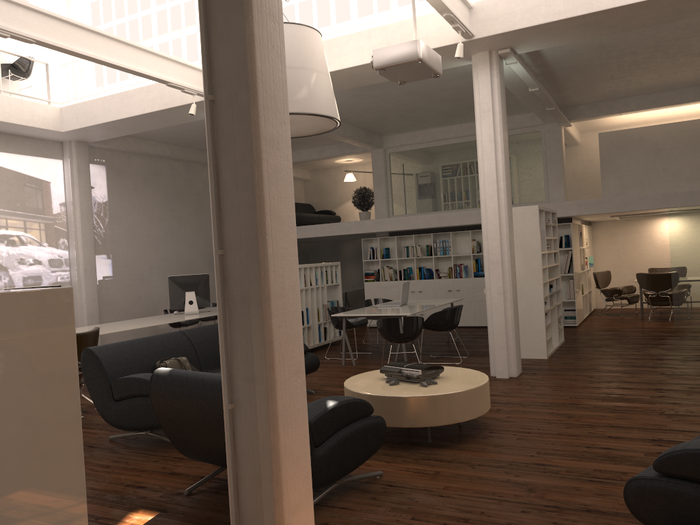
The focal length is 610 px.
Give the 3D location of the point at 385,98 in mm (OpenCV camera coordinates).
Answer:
(766, -3496, 12944)

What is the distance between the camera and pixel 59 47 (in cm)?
808

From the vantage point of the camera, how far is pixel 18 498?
10.1 feet

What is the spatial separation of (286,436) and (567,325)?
39.9 feet

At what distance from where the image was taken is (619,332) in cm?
1321

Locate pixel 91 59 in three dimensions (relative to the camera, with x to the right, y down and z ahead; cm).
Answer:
(-367, -288, 860)

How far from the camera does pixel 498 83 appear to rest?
9.25m

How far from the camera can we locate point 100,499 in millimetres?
5319

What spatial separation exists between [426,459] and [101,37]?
734 cm

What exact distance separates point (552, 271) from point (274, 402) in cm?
998

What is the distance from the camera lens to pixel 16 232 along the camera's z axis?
12674mm

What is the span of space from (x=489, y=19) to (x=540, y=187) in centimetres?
751

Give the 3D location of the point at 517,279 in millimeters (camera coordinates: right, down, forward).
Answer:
(2996, 311, 10823)

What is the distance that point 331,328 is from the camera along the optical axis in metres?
13.8

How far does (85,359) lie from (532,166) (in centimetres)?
1188

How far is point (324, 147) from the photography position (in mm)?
17933

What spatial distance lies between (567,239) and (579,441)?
360 inches

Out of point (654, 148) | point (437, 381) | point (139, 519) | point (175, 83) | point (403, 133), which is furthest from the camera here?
point (403, 133)

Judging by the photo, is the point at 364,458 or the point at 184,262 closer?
the point at 364,458

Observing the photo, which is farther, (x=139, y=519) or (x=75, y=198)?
(x=75, y=198)

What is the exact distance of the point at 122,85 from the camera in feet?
43.8

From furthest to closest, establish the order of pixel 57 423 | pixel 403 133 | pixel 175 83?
pixel 403 133 → pixel 175 83 → pixel 57 423

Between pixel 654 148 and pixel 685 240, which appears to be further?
pixel 654 148
